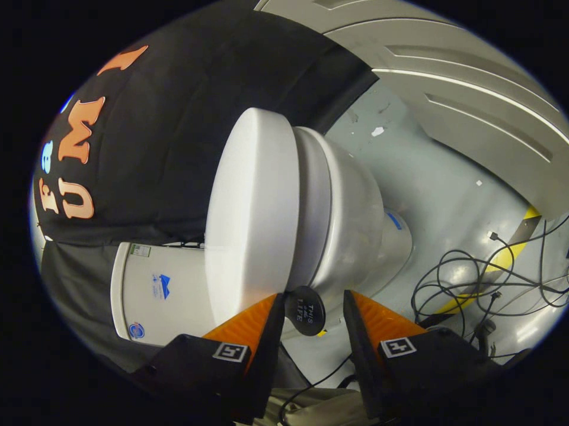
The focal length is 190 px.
Need the farther of the grey floor at pixel (443, 195) and the tank at pixel (164, 290) from the camera. Reply in plain English.
Answer: Between the grey floor at pixel (443, 195) and the tank at pixel (164, 290), the more distant from the lens is the tank.
the camera and the surface at (471, 204) more than 500mm apart? True or false?
Answer: False.
Range to the surface at (161, 267)? Reply in plain English.
Answer: The depth of the surface at (161, 267) is 475mm.
